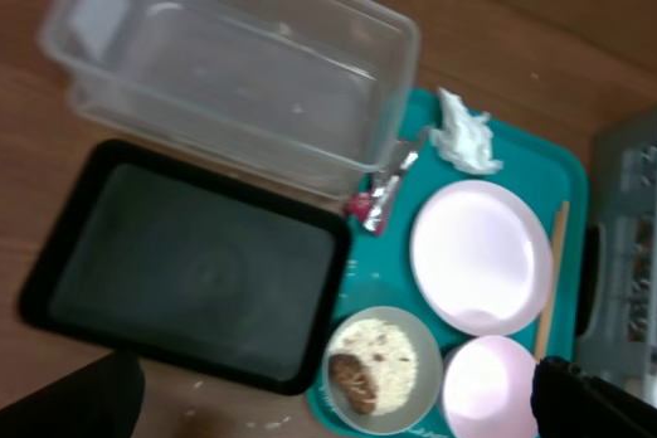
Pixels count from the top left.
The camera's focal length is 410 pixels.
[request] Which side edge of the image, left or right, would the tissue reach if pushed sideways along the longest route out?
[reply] left
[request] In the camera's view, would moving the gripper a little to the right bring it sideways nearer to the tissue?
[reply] yes
